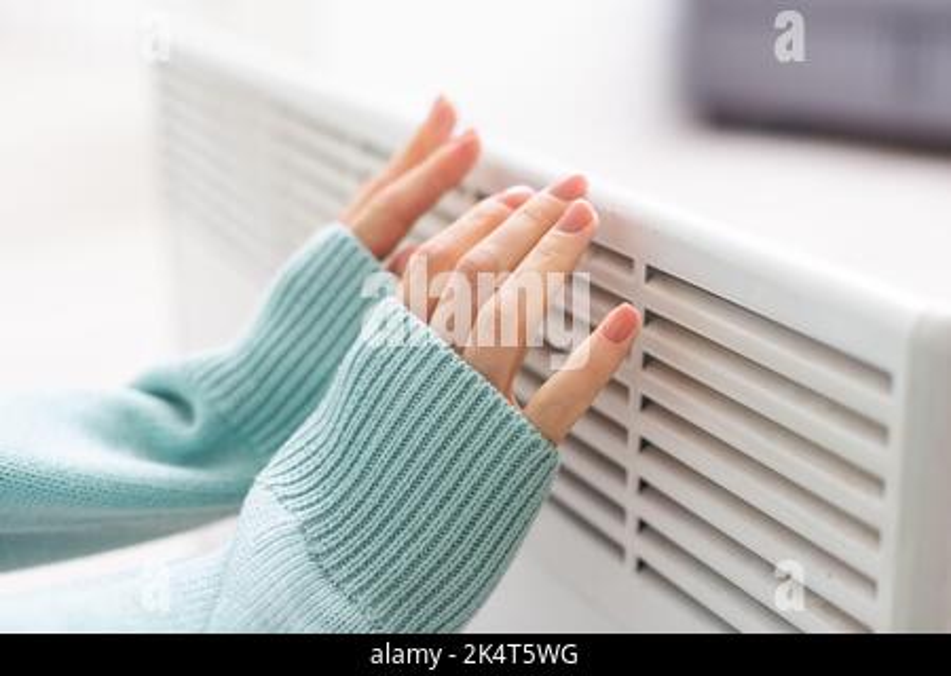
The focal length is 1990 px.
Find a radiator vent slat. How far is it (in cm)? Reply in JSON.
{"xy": [768, 393], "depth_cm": 81.9}
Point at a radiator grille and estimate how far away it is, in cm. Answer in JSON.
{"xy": [673, 410], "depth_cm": 87.6}
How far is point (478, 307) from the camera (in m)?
0.866
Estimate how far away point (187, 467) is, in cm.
101.1
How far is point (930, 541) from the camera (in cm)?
77.1
